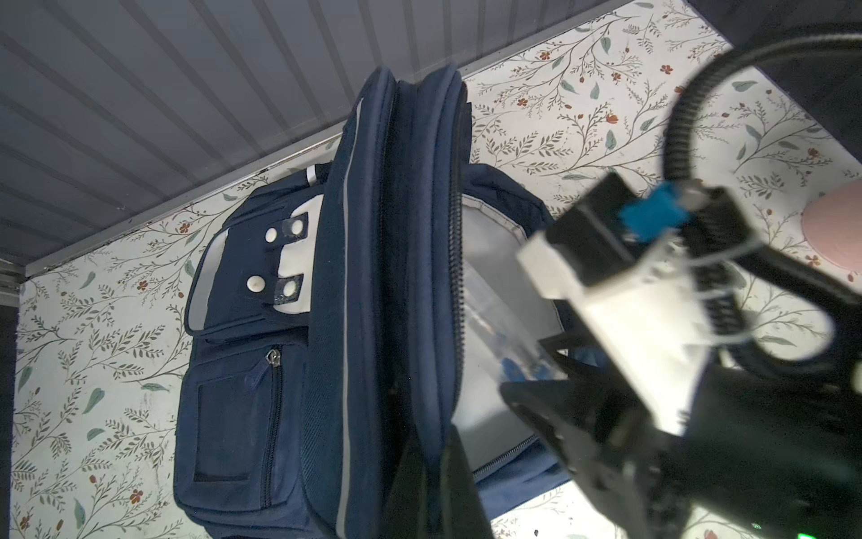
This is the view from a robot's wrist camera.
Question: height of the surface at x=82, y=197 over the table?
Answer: roughly 1.8 inches

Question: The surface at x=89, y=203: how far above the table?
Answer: roughly 1.3 inches

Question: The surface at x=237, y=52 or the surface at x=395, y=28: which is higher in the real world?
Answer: the surface at x=237, y=52

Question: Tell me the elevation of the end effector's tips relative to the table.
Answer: roughly 10.4 inches

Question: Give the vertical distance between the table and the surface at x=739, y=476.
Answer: roughly 9.0 inches

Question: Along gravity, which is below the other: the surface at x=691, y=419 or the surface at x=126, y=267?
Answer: the surface at x=126, y=267

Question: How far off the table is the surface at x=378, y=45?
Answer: roughly 2.6 inches

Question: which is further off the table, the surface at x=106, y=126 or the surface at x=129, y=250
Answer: the surface at x=106, y=126

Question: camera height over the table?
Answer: roughly 14.5 inches

